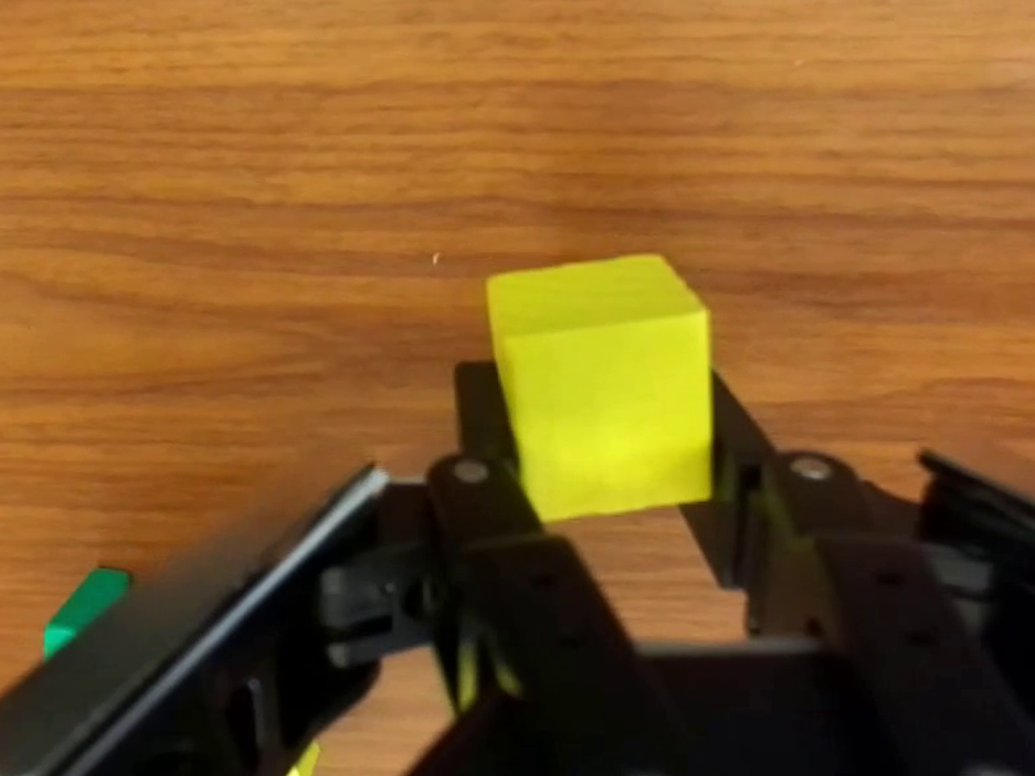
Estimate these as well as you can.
[INFO] pixel of the wooden counter: (118, 42)
[INFO] camera depth of the yellow building block located at (605, 385): 14.2 cm
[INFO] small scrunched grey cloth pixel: Not visible
